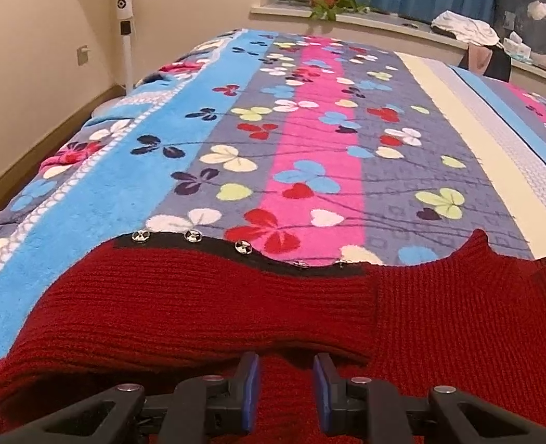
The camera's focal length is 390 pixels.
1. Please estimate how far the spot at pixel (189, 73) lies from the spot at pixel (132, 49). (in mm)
1240
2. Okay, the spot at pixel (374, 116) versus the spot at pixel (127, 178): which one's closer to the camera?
spot at pixel (127, 178)
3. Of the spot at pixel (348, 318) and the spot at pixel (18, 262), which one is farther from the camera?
spot at pixel (18, 262)
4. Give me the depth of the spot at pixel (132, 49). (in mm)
1734
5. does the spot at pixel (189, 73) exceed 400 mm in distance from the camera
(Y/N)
Y.
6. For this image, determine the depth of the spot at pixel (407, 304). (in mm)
270
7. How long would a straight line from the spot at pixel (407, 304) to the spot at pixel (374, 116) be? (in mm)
471
